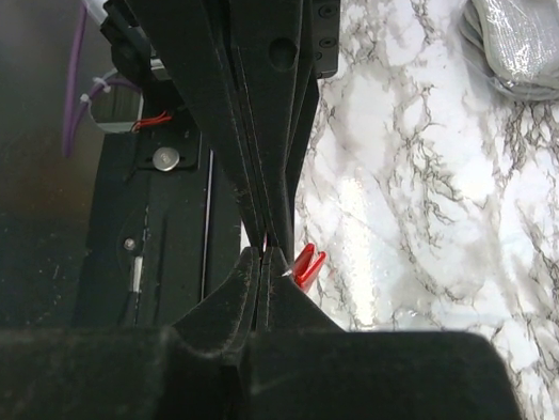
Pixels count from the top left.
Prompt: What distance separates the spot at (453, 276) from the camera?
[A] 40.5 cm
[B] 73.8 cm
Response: A

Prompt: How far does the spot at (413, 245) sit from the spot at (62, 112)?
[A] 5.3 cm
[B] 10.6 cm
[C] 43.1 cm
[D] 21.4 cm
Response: C

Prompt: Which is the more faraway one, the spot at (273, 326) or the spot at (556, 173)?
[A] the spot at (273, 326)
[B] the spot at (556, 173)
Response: B

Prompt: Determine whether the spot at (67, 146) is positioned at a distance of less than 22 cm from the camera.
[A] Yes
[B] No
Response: B

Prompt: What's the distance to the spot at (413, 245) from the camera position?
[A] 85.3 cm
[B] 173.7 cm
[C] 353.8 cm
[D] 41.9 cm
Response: D

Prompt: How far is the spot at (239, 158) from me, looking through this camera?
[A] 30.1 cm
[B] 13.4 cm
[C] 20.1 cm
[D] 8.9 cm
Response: B

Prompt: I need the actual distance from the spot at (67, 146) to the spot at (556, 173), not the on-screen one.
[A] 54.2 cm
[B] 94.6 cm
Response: A

